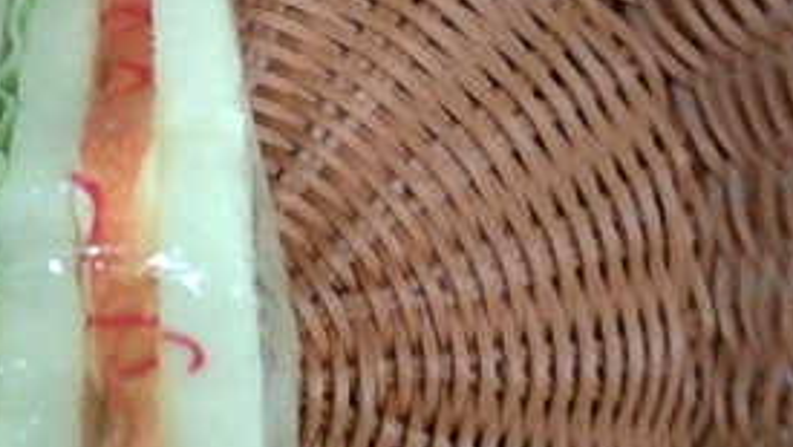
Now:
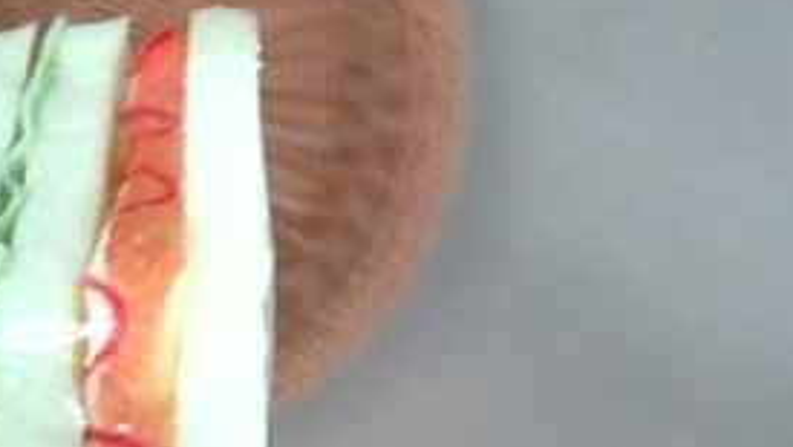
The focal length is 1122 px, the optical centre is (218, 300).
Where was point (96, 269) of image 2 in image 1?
moved
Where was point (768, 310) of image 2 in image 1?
out of view
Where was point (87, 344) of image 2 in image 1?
moved
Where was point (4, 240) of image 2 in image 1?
moved
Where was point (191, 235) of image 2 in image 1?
moved
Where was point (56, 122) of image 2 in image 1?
moved
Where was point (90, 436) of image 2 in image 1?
moved
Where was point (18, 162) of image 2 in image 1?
moved
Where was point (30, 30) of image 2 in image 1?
moved
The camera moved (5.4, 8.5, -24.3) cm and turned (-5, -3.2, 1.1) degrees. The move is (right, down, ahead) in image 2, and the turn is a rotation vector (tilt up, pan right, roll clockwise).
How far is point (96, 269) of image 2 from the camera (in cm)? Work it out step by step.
In image 1: it moved, so can't triangulate
Estimated depth ~ 14.2 cm
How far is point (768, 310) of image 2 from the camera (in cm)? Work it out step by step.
In image 1: out of view, so can't triangulate
Estimated depth ~ 48.6 cm
